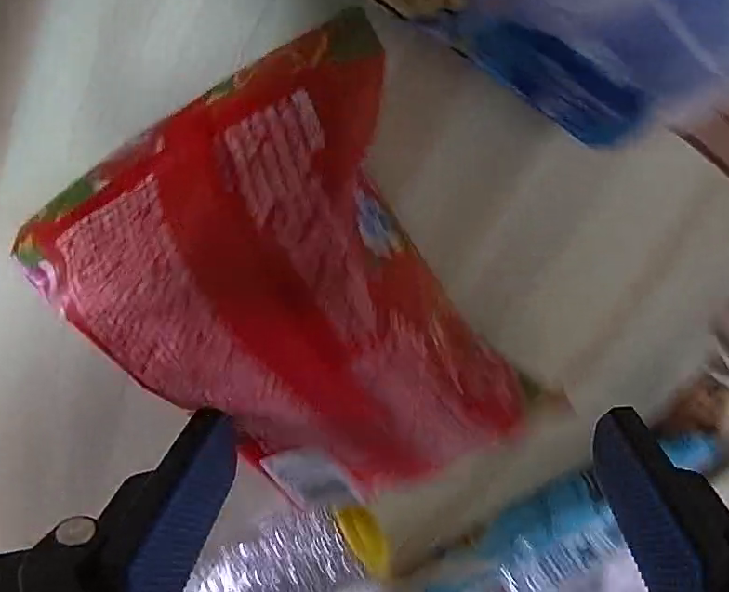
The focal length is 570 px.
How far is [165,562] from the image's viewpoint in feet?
0.25

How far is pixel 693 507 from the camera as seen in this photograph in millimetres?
67

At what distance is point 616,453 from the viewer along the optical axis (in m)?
0.09

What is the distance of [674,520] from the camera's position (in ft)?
0.22

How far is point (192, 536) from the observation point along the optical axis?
0.09 m

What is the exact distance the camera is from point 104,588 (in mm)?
61
